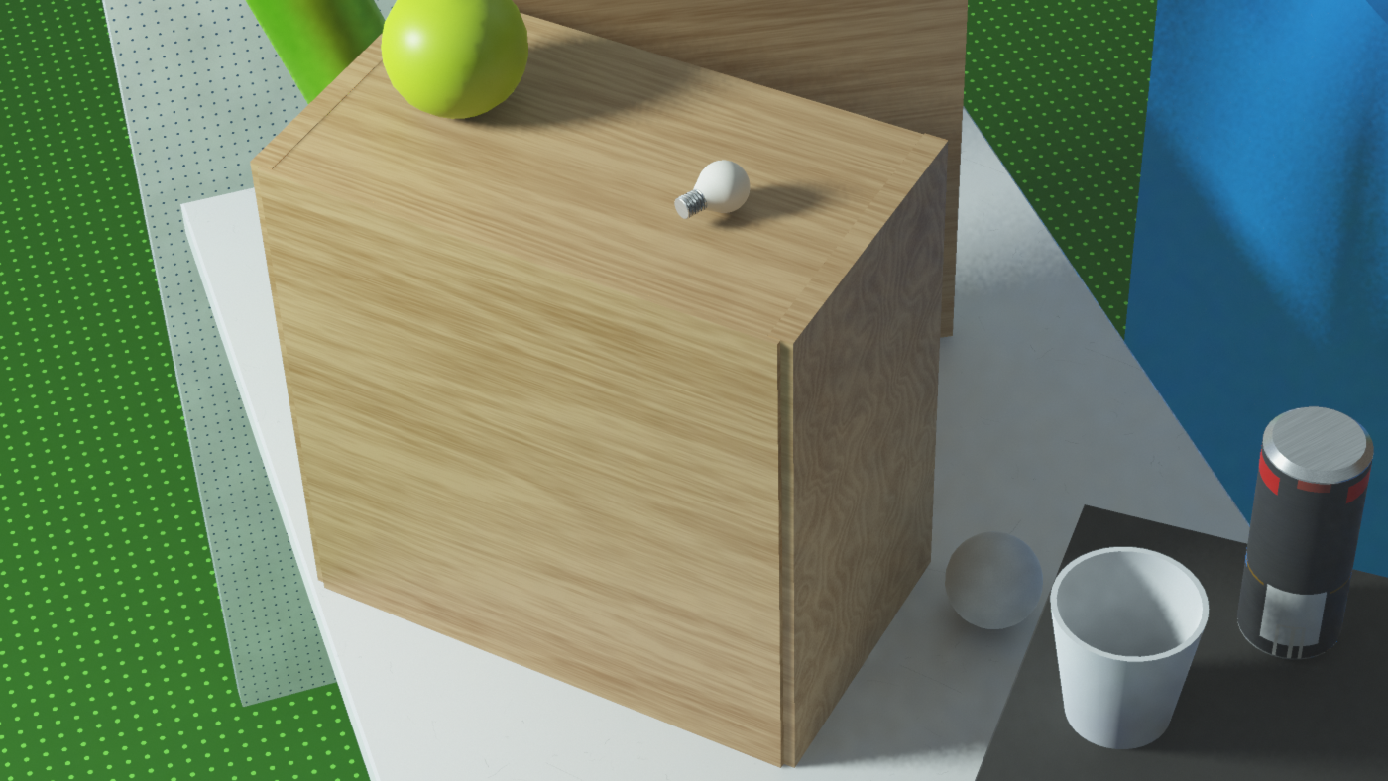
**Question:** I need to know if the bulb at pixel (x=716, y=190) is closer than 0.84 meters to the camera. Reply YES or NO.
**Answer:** NO

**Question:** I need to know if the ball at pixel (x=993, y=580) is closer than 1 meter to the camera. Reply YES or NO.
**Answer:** NO

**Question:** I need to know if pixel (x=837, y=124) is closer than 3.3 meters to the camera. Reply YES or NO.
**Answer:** YES

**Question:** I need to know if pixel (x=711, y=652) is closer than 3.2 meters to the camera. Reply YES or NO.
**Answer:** YES

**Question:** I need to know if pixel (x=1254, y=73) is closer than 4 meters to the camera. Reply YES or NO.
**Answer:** YES

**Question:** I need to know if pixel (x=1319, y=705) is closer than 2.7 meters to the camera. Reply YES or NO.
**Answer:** YES

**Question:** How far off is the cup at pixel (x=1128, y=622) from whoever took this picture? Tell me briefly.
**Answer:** 1.48 meters.

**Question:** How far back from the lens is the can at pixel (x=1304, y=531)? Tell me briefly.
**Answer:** It's roughly 1.43 meters from the lens.

